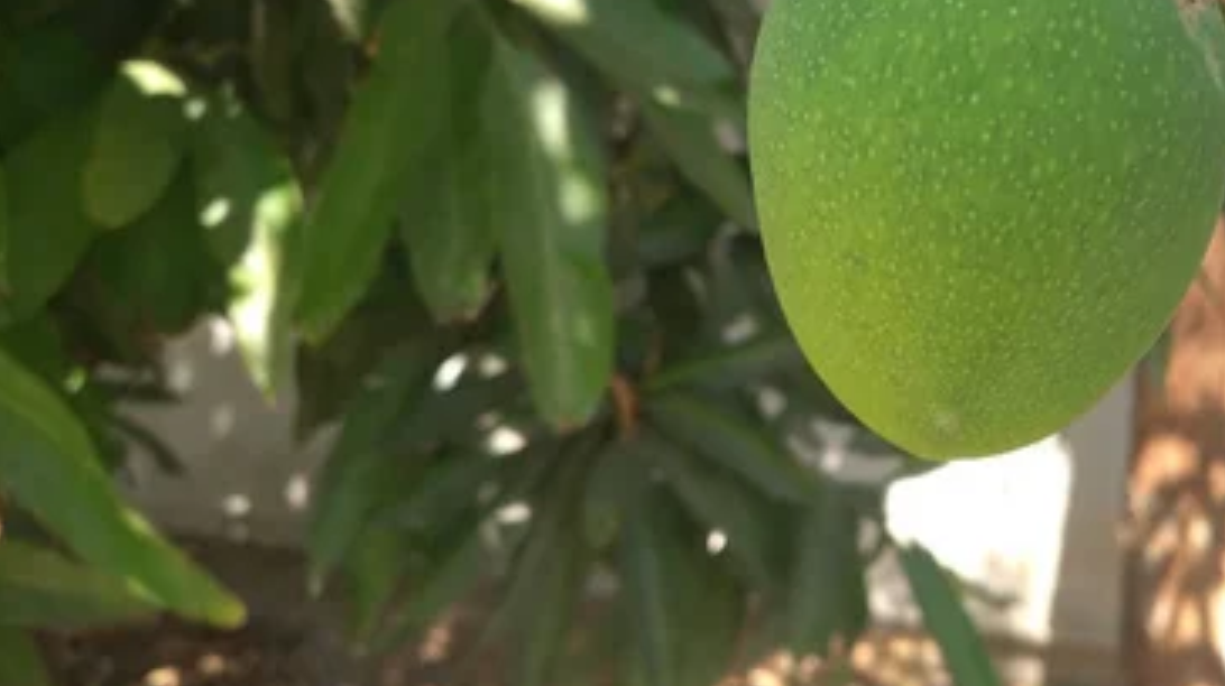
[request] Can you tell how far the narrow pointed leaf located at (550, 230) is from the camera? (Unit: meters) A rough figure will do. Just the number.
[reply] 1.06
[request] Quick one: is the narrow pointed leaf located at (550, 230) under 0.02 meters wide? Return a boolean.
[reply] false
